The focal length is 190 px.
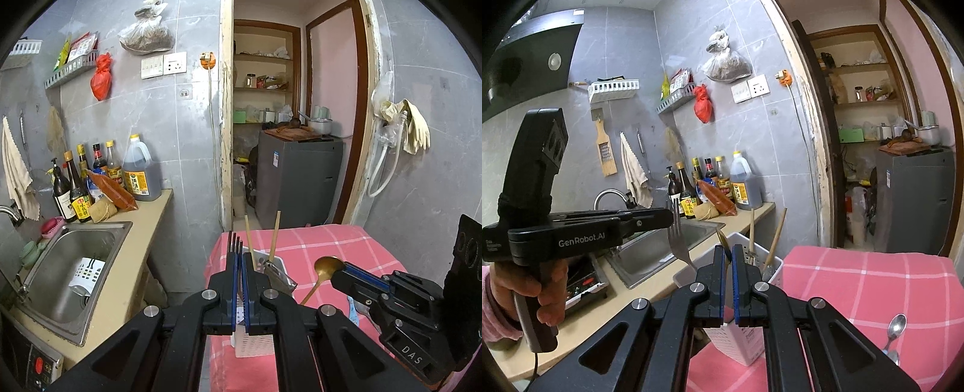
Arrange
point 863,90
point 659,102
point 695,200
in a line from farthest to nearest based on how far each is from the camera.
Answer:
point 863,90
point 659,102
point 695,200

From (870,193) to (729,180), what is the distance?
129.4 centimetres

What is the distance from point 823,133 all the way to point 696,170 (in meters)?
0.635

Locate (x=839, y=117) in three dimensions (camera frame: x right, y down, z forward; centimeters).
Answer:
(116.7, -87.1, 146.3)

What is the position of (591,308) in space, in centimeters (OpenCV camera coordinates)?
(-35.2, 27.7, 33.4)

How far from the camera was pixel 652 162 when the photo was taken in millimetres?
920

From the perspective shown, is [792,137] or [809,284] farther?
[792,137]

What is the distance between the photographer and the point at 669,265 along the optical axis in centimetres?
50.0

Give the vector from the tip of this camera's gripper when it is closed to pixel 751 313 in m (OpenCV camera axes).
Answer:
(0.010, 0.009, -0.063)

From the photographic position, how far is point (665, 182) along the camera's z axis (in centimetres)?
98.8

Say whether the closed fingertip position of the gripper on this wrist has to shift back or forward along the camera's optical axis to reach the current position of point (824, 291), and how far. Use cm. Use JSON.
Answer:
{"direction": "forward", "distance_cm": 14.8}

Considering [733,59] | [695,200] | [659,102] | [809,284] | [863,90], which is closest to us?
[809,284]

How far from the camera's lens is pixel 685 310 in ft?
0.201

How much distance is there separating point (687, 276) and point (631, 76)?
3.590ft

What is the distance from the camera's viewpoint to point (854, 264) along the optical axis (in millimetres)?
293

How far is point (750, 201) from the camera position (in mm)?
758

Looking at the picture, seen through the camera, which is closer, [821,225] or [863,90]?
[821,225]

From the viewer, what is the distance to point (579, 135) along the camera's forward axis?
61.6cm

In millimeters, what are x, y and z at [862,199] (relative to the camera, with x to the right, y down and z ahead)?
(1140, -31, 1225)

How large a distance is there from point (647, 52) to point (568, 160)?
814mm

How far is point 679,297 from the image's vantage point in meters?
0.069

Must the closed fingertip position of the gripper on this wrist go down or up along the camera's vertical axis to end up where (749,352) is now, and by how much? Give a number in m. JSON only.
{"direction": "down", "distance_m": 0.161}

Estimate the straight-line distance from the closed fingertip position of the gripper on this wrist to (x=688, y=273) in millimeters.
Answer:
93

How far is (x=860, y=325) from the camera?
18.1 cm

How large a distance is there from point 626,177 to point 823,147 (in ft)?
2.806

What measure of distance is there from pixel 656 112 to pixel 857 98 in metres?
1.757

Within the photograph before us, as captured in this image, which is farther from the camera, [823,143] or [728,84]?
[728,84]
